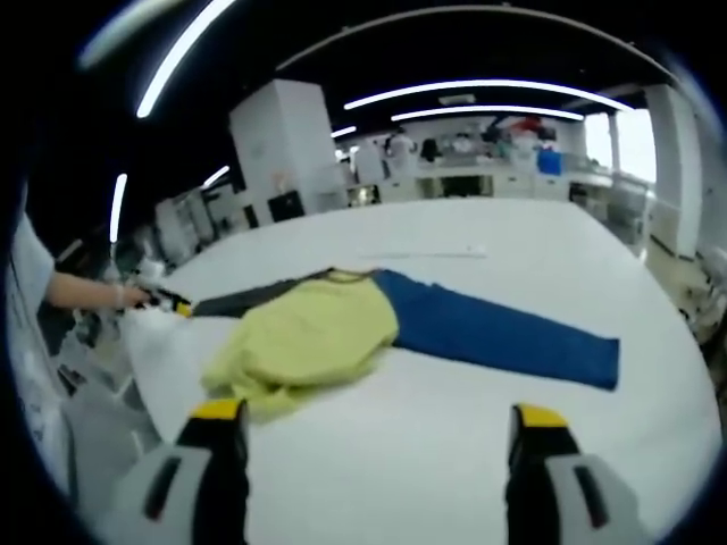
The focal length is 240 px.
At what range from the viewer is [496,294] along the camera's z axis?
35.2cm

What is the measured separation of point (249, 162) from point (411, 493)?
3.606 metres

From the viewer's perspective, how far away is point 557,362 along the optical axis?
8.36 inches

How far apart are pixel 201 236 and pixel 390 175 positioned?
5358mm

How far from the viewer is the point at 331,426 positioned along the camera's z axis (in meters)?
0.223

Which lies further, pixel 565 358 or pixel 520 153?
pixel 520 153

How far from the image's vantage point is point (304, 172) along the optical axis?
102.92 inches

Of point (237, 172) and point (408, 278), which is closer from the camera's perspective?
point (408, 278)

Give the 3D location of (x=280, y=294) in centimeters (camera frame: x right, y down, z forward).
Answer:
(-21.2, 0.2, 50.6)

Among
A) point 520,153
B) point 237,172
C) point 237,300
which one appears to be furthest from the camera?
point 237,172

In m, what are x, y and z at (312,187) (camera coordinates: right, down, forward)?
(-0.791, -1.366, 2.777)

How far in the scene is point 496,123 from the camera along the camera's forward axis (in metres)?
4.529

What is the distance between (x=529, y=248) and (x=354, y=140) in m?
6.248

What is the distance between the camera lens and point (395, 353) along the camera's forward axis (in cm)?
29.9

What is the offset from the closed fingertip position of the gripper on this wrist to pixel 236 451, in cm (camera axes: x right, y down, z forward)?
(-6.3, 0.4, -6.4)

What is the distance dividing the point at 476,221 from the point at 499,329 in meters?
0.491

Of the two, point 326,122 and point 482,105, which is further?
point 482,105

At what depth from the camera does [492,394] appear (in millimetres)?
212

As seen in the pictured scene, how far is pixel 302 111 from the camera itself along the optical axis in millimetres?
2383

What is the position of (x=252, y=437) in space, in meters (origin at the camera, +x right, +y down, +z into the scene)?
(-0.144, 0.170, 0.217)

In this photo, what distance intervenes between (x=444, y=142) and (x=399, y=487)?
678.3cm

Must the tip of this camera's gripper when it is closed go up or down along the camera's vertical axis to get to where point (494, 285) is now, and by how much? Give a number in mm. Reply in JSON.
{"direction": "up", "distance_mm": 69}

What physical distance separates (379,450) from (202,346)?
42.2 cm

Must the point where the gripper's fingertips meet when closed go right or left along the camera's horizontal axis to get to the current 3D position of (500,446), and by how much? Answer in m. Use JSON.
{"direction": "right", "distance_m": 0.104}

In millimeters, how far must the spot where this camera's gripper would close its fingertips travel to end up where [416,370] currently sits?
150

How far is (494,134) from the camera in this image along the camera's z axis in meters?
4.677

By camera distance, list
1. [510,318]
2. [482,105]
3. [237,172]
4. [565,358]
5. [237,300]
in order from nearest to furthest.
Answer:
1. [565,358]
2. [510,318]
3. [237,300]
4. [237,172]
5. [482,105]
